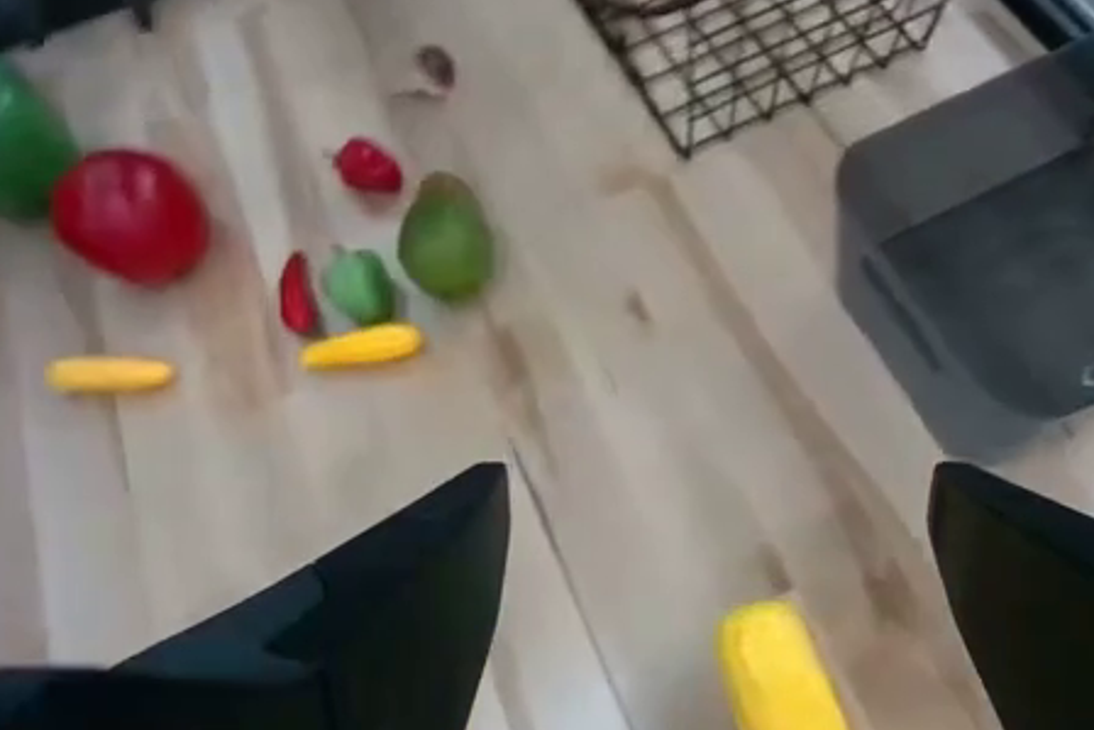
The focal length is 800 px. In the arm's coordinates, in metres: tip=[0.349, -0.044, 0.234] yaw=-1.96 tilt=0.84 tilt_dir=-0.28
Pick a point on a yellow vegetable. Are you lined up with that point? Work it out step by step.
Yellow vegetable: at (792, 721)
Going straight down, the gripper lands at: (759, 675)
Offset right in the picture: about 0.011 m
Offset up in the picture: about -0.015 m
Picture right, in the arm's axes = (cos(yaw), sin(yaw)) = (cos(-1.96), sin(-1.96)) = (-0.379, -0.925)
Picture up, in the arm's axes = (-sin(yaw), cos(yaw)) = (0.925, -0.379)
Move = offset right * picture right + offset up * picture up = 0.011 * (-0.379, -0.925) + (-0.015) * (0.925, -0.379) = (-0.018, -0.004) m
Target = tip + move = (0.349, -0.044) + (-0.018, -0.004) = (0.331, -0.048) m
Length of the move = sqrt((-0.018)^2 + (-0.004)^2) = 0.018 m
Lined up (within 0.02 m)? 0.018 < 0.02, so yes
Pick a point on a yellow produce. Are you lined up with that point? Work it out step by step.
Yellow produce: at (74, 374)
Going straight down, the gripper lands at: (759, 675)
Offset right in the picture: about -0.329 m
Offset up in the picture: about 0.141 m
Picture right, in the arm's axes = (cos(yaw), sin(yaw)) = (cos(-1.96), sin(-1.96)) = (-0.379, -0.925)
Picture up, in the arm's axes = (-sin(yaw), cos(yaw)) = (0.925, -0.379)
Move = offset right * picture right + offset up * picture up = -0.329 * (-0.379, -0.925) + 0.141 * (0.925, -0.379) = (0.255, 0.251) m
Target = tip + move = (0.349, -0.044) + (0.255, 0.251) = (0.604, 0.207) m
Length of the move = sqrt(0.255^2 + 0.251^2) = 0.358 m
Lined up (within 0.02 m)? 0.358 >= 0.02, so no
